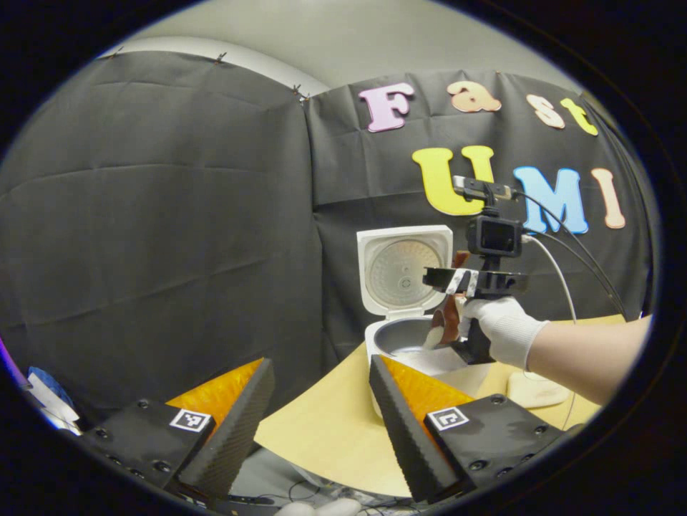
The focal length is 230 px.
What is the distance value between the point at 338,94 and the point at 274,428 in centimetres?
168.3

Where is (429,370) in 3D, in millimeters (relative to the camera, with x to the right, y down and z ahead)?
(155, 221, 335)

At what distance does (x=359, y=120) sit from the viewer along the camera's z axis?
993 mm

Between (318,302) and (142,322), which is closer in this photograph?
(142,322)

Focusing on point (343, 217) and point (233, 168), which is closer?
point (233, 168)

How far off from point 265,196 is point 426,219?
68.0 cm

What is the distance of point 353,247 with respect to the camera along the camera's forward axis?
3.449 feet

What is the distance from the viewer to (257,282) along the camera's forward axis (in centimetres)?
83.6

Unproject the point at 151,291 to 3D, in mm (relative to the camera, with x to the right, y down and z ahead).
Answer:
(-575, 114, 503)

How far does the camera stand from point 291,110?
1.02 meters

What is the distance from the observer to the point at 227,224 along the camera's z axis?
0.74 metres

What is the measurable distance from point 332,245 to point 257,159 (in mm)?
571

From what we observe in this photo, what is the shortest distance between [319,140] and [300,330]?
1.11 m

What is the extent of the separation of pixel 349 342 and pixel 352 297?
301 millimetres

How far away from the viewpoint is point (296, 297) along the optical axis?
3.248 feet

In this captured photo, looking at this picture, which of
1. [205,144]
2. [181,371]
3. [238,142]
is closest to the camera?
[181,371]

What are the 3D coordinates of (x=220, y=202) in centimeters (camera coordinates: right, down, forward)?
(-43.5, -23.0, 71.2)

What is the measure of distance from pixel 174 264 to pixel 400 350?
2.539 ft

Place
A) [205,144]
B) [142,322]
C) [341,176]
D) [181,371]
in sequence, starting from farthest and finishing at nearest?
[341,176] → [205,144] → [181,371] → [142,322]

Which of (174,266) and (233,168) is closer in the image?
(174,266)

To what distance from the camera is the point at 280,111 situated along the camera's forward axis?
0.95m

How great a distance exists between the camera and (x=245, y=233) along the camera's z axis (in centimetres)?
80.3

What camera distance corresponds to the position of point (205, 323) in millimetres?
645
